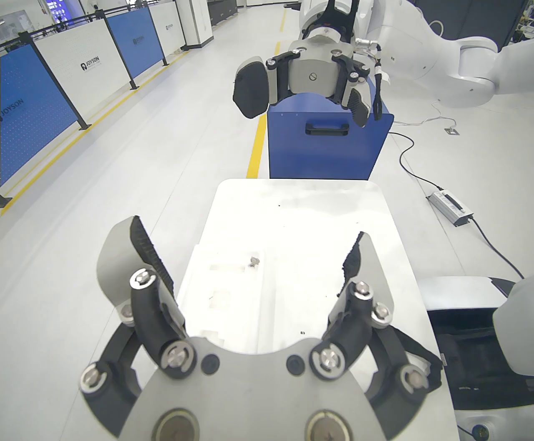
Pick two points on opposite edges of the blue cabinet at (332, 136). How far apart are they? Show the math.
True size ≈ 40.2 cm
Edges: (268, 135), (386, 137)
Size in the image = √((386 - 268)² + (137 - 135)²) = 118 px
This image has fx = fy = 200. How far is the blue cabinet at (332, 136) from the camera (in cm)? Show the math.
Distance from the camera = focal length · true size / size in the image = 200 · 40.2 / 118 = 68.1 cm
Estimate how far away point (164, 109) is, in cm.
276.4
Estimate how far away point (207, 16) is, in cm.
483.3
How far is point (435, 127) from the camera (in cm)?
198.7
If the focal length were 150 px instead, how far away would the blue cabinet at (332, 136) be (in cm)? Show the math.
Distance from the camera = focal length · true size / size in the image = 150 · 40.2 / 118 = 51.1 cm
